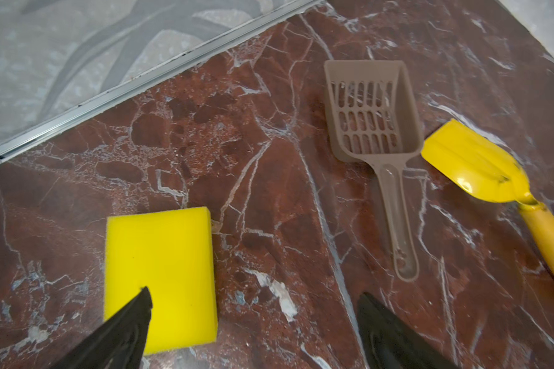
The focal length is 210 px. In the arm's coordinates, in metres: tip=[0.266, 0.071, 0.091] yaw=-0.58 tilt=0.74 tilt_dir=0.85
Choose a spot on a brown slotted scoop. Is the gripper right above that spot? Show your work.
Brown slotted scoop: at (376, 134)
Spot straight below the gripper: (237, 279)
Error right in the picture: about 0.143 m
Error up in the picture: about 0.132 m
Picture right, in the arm's axes = (cos(yaw), sin(yaw)) = (cos(-0.58), sin(-0.58)) = (0.836, -0.548)
Picture up, in the arm's axes = (-sin(yaw), cos(yaw)) = (0.548, 0.836)
Move = error right * picture right + error up * picture up = 0.143 * (0.836, -0.548) + 0.132 * (0.548, 0.836) = (0.192, 0.032) m
Target = tip + move = (0.266, 0.071) + (0.192, 0.032) = (0.458, 0.103) m
Distance to move = sqrt(0.192^2 + 0.032^2) = 0.195 m
Lined up (within 0.02 m)? 0.195 >= 0.02, so no
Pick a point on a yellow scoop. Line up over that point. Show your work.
Yellow scoop: at (480, 167)
Spot straight below the gripper: (237, 279)
Error right in the picture: about 0.232 m
Error up in the picture: about 0.095 m
Picture right, in the arm's axes = (cos(yaw), sin(yaw)) = (cos(-0.58), sin(-0.58)) = (0.836, -0.548)
Picture up, in the arm's axes = (-sin(yaw), cos(yaw)) = (0.548, 0.836)
Move = error right * picture right + error up * picture up = 0.232 * (0.836, -0.548) + 0.095 * (0.548, 0.836) = (0.246, -0.048) m
Target = tip + move = (0.266, 0.071) + (0.246, -0.048) = (0.512, 0.023) m
Distance to move = sqrt(0.246^2 + (-0.048)^2) = 0.251 m
Lined up before the move (within 0.02 m)? 0.251 >= 0.02, so no
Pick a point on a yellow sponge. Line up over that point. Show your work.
Yellow sponge: at (159, 246)
Spot straight below the gripper: (237, 279)
Error right in the picture: about -0.057 m
Error up in the picture: about 0.026 m
Picture right, in the arm's axes = (cos(yaw), sin(yaw)) = (cos(-0.58), sin(-0.58)) = (0.836, -0.548)
Picture up, in the arm's axes = (-sin(yaw), cos(yaw)) = (0.548, 0.836)
Move = error right * picture right + error up * picture up = -0.057 * (0.836, -0.548) + 0.026 * (0.548, 0.836) = (-0.033, 0.053) m
Target = tip + move = (0.266, 0.071) + (-0.033, 0.053) = (0.233, 0.124) m
Distance to move = sqrt((-0.033)^2 + 0.053^2) = 0.062 m
Lined up before the move (within 0.02 m)? 0.062 >= 0.02, so no
